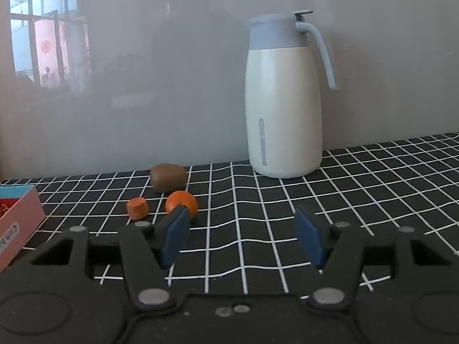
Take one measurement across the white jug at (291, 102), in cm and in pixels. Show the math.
Physical span ≈ 25.9 cm
Opposite edges: (291, 13), (291, 177)
Span in pixels = 177 − 13 = 164 px
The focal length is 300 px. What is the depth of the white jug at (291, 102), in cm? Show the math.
Depth = focal length × physical span / span in pixels = 300 × 25.9 / 164 = 47.4 cm
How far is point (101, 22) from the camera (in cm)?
51.7
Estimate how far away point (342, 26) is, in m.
0.54
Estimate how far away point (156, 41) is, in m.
0.54
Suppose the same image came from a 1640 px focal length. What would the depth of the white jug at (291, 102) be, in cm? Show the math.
Depth = focal length × physical span / span in pixels = 1640 × 25.9 / 164 = 259.0 cm
